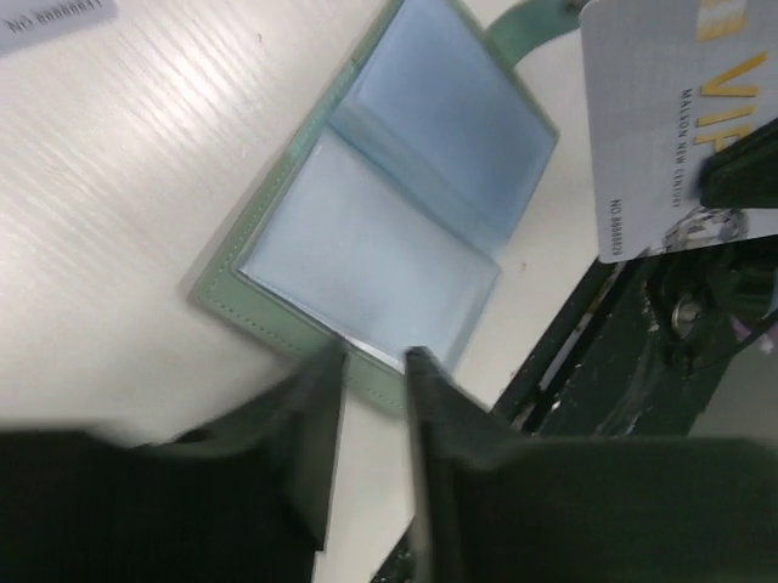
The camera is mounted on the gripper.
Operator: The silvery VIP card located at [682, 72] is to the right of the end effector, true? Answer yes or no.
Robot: yes
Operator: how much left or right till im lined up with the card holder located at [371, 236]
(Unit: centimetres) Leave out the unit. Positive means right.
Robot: -0.1
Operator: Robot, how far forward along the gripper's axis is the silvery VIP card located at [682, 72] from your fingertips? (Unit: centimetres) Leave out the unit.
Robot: 2.1
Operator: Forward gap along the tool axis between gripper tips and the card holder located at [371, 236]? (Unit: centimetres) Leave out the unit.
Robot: 4.6
